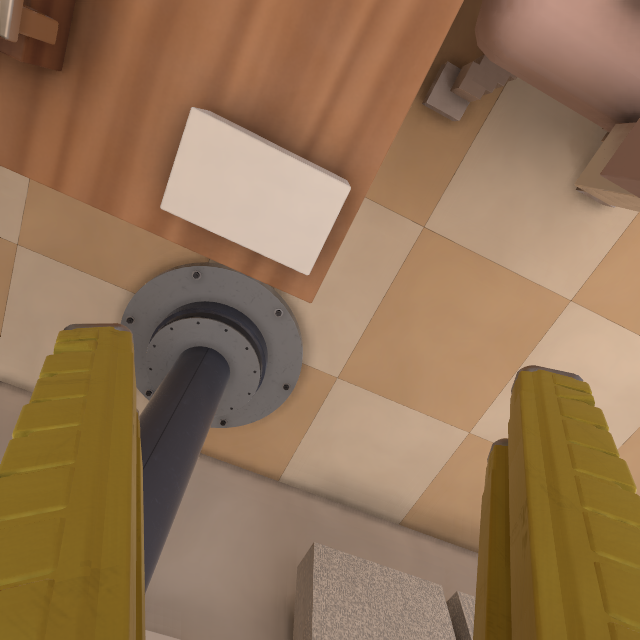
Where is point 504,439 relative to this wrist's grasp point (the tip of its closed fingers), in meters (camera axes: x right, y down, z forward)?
(0.064, 0.015, 0.003)

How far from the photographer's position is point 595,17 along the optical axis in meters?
0.443

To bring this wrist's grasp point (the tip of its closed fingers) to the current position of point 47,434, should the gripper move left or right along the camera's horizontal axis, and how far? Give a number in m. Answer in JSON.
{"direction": "left", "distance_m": 0.054}

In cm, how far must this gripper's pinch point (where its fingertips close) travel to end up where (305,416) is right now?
125.6

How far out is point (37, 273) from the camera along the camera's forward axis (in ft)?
3.860

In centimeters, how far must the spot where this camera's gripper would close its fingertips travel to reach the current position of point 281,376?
113.6

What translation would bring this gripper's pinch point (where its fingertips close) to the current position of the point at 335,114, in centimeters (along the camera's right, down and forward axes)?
(1.2, -19.8, 20.2)

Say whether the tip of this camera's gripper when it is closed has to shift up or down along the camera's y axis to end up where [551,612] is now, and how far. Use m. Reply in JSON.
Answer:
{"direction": "down", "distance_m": 0.016}

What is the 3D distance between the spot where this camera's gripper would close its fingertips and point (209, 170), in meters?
0.239

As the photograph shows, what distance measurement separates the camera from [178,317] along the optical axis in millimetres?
1109

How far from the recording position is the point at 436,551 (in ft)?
5.010

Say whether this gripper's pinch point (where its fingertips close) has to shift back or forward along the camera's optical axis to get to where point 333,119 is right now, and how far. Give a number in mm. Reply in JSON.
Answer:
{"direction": "forward", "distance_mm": 204}

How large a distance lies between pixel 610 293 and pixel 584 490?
1.352 metres

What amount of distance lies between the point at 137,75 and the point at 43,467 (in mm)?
357

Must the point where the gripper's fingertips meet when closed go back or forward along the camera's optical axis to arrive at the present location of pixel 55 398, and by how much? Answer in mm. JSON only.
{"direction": "back", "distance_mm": 51}

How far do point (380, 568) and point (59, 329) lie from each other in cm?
114.7

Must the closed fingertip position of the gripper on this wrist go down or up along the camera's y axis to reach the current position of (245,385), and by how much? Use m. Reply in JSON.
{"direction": "down", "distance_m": 0.156}

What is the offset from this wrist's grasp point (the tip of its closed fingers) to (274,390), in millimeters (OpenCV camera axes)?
(-141, 189, 1141)

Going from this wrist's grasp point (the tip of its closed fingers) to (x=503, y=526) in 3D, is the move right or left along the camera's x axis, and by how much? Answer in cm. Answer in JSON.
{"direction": "right", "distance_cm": 4.9}

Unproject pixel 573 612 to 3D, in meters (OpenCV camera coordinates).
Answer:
(0.038, 0.044, 0.062)
